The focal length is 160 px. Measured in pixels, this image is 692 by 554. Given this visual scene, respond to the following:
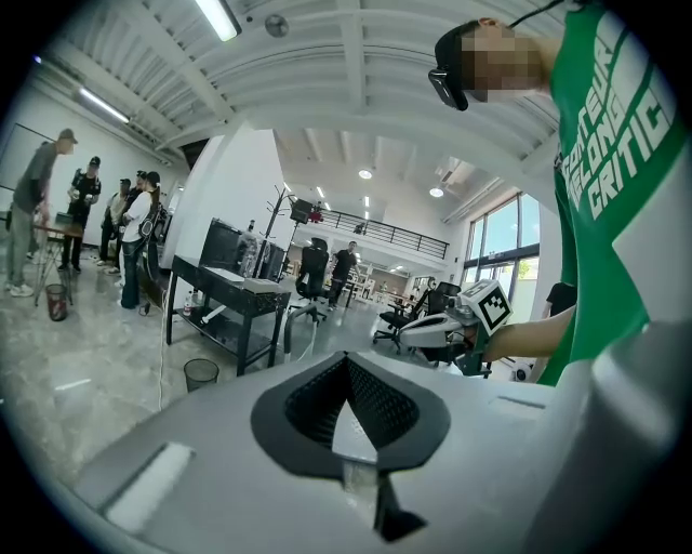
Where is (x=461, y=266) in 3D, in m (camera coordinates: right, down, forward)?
(4.378, -0.223, 5.378)

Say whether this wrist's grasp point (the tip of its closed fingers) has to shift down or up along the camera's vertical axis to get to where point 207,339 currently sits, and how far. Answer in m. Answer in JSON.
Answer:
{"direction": "down", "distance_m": 0.676}

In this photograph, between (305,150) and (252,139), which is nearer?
(252,139)

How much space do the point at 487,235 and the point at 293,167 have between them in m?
8.330

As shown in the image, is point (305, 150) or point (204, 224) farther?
point (305, 150)

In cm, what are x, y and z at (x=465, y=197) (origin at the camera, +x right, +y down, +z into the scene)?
(446.4, -278.3, 491.1)

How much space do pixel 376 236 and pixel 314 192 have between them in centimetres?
356.4

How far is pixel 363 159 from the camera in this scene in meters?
5.761

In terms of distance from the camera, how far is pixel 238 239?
2.301 m

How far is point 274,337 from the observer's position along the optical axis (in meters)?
1.299

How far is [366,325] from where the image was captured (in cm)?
313.3

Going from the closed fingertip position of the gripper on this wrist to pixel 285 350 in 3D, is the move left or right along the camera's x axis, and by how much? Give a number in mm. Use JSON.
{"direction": "left", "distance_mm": 294}

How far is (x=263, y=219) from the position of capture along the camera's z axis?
3273 mm

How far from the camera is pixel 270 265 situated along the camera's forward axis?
337.7cm

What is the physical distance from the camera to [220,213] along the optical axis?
185.2 cm

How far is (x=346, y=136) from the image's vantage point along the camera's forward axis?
4872 mm

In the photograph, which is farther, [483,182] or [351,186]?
[351,186]

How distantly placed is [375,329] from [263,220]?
3.295 meters

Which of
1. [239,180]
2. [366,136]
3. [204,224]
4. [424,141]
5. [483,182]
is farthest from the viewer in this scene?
[366,136]

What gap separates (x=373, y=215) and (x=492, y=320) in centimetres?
731.9

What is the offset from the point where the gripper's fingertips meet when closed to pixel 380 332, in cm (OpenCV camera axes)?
(59.0, 96.2, 251.6)

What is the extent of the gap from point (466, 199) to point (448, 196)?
104.6cm

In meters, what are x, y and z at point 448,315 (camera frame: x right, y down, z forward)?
(0.194, 0.080, 0.270)

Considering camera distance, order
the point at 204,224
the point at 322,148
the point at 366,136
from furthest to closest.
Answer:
the point at 322,148, the point at 366,136, the point at 204,224

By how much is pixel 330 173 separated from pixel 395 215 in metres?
3.425

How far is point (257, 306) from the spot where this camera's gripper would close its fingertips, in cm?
98.6

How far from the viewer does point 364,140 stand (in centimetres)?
484.3
